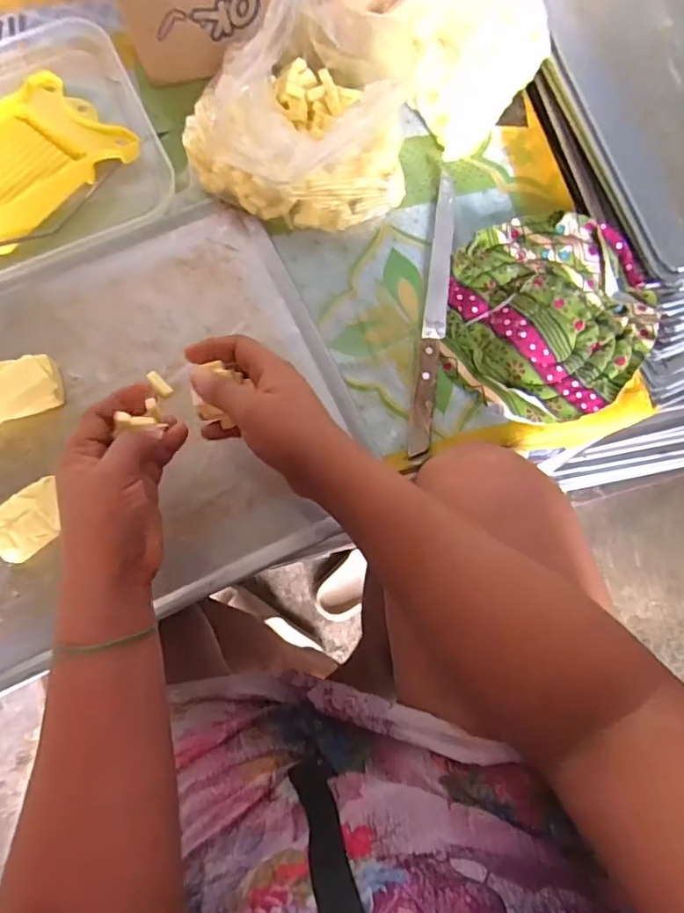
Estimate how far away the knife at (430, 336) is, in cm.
48.6
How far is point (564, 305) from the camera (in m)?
0.463
